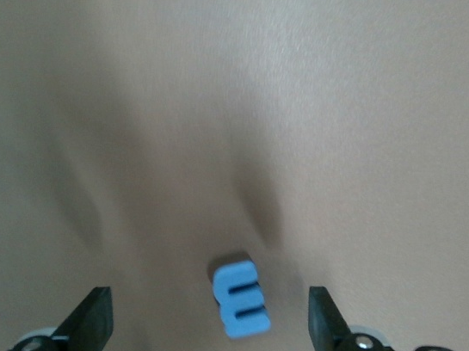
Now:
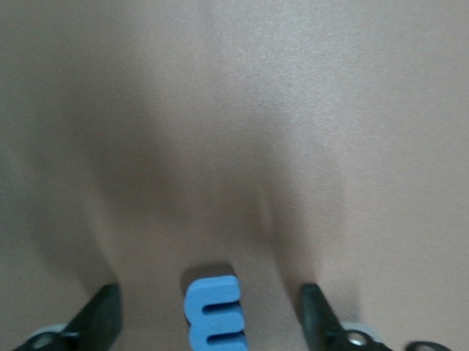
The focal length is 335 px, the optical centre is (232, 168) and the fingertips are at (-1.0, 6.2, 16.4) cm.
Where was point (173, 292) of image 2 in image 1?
[202, 280]
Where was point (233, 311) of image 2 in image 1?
[254, 290]
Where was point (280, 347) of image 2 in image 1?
[296, 315]
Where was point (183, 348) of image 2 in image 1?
[216, 324]
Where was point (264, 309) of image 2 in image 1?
[279, 285]
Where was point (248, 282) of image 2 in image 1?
[263, 265]
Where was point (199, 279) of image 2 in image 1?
[222, 267]
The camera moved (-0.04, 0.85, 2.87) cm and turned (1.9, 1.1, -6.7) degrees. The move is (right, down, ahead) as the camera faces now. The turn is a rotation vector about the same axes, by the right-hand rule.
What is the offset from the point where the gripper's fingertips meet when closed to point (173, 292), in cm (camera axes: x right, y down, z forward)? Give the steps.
Same point in image 1: (202, 280)
Lens distortion: small
Corrected for the turn = (202, 280) rotated by (-1.9, -1.1, 6.7) degrees = (181, 288)
Parallax in x = 181 - 173 = 8 px, too small to triangulate
Estimated depth ≈ 14.6 cm
Right of the camera = (x - centre x) × depth / focal length = (173 - 232) × 14.6 / 335 = -2.6 cm
Down from the camera = (y - centre y) × depth / focal length = (292 - 168) × 14.6 / 335 = 5.4 cm
Offset = (right, down, depth) - fingertips = (-2.6, 5.4, 14.6) - (-1.0, 6.2, 16.4) = (-1.6, -0.8, -1.8) cm
If I closed now, would that point be between the fingertips? yes
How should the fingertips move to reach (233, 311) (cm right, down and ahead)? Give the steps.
Same point in image 1: (254, 290)
Lens distortion: small
Corrected for the turn = (254, 290) rotated by (-1.9, -1.1, 6.7) degrees = (233, 304)
Parallax in y = 304 - 311 = -7 px, too small to triangulate
Estimated depth ≈ 14.1 cm
Right of the camera = (x - centre x) × depth / focal length = (233 - 232) × 14.1 / 335 = 0.0 cm
Down from the camera = (y - centre y) × depth / focal length = (311 - 168) × 14.1 / 335 = 6.0 cm
Offset = (right, down, depth) - fingertips = (0.0, 6.0, 14.1) - (-1.0, 6.2, 16.4) = (1.0, -0.2, -2.3) cm
If I closed now, would that point be between the fingertips? yes
